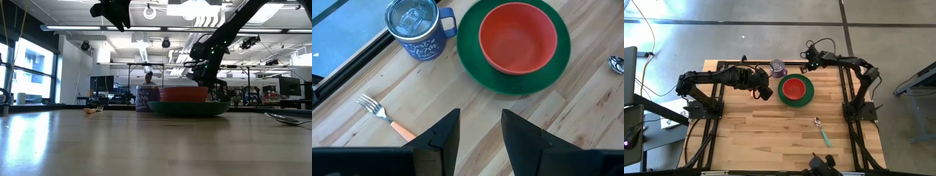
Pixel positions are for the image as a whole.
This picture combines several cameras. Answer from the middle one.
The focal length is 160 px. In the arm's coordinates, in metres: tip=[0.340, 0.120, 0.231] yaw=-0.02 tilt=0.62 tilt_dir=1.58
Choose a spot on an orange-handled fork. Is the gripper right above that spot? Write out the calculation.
Orange-handled fork: at (385, 120)
Where the gripper would land: (476, 127)
Gap right in the picture ≈ -0.206 m
Gap up in the picture ≈ 0.016 m
Picture right, in the arm's axes = (cos(yaw), sin(yaw)) = (cos(-0.02), sin(-0.02)) = (1.000, -0.020)
Picture up, in the arm's axes = (-sin(yaw), cos(yaw)) = (0.020, 1.000)
Move = gap right · picture right + gap up · picture up = -0.206 · (1.000, -0.020) + 0.016 · (0.020, 1.000) = (-0.206, 0.020) m
Target = tip + move = (0.340, 0.120) + (-0.206, 0.020) = (0.134, 0.140) m
Length of the move = √((-0.206)² + 0.020²) = 0.207 m
Lined up (within 0.02 m)? 0.207 ≥ 0.02, so no
